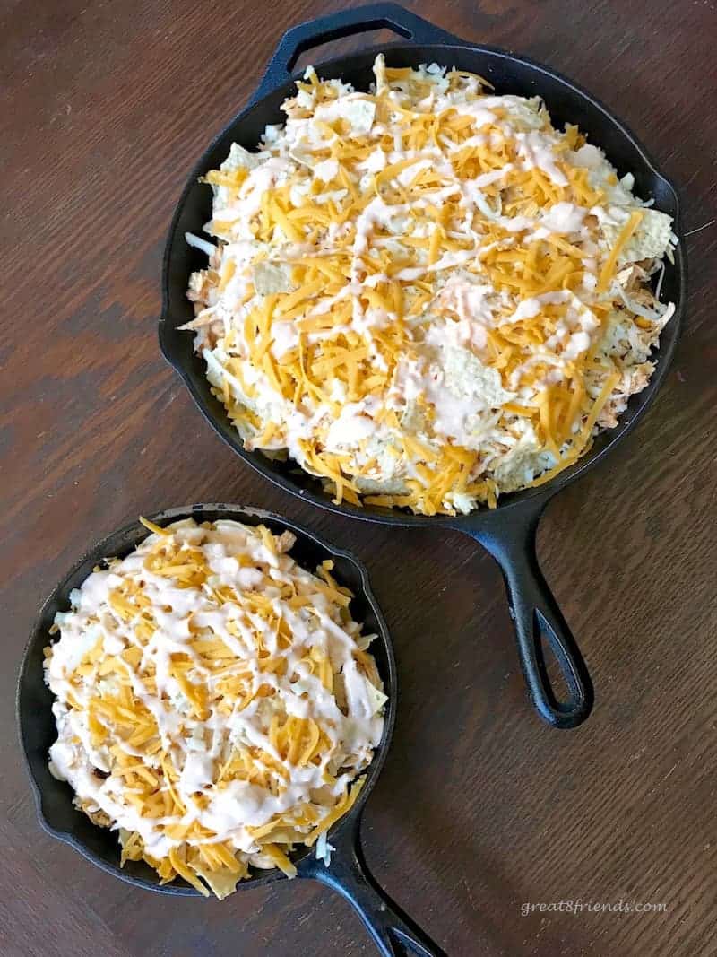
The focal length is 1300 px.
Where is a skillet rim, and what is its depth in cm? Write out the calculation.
Position in the image: (505, 500)
Edge pixels: (161, 351), (686, 289)
Size in pixels = √((686 - 161)² + (351 - 289)²) = 529 px
Physical size ≈ 32.0 cm
Distance = focal length · physical size / size in pixels = 1300 · 32.0 / 529 = 78.6 cm
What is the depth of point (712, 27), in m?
0.900
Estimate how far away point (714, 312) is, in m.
0.889
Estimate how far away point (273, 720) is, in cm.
77.9
